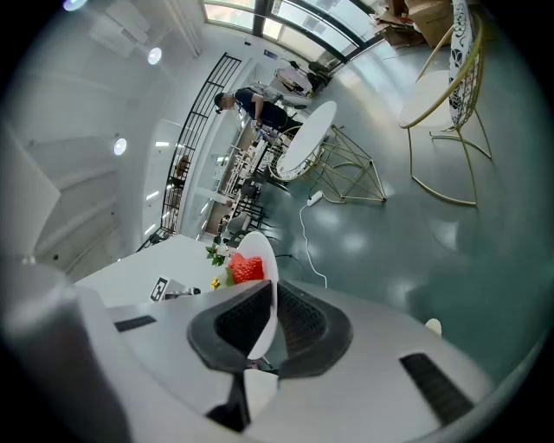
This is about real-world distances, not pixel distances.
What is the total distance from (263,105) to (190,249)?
12.120 feet

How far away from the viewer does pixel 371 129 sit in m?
1.04

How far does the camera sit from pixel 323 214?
4.444 ft

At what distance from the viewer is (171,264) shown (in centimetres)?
238.9

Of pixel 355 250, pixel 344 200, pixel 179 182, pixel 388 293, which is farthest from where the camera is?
pixel 179 182

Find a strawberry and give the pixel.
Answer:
[246, 268]

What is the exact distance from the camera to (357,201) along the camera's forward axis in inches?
39.67

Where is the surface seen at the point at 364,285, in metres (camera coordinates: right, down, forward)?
(0.578, 0.438, 0.703)

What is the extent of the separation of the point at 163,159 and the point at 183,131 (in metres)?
1.73

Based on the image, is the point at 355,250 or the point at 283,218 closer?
the point at 355,250

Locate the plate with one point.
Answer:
[265, 248]

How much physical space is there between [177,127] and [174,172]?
191.9 centimetres

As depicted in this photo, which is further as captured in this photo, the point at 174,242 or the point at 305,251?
the point at 174,242

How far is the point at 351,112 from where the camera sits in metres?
1.46

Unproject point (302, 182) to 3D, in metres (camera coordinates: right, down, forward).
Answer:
(0.438, -0.610, 2.103)

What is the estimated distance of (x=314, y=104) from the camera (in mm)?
3154

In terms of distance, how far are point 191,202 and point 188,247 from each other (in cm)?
272.0

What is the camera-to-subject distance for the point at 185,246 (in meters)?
3.25

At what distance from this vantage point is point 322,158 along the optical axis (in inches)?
67.79
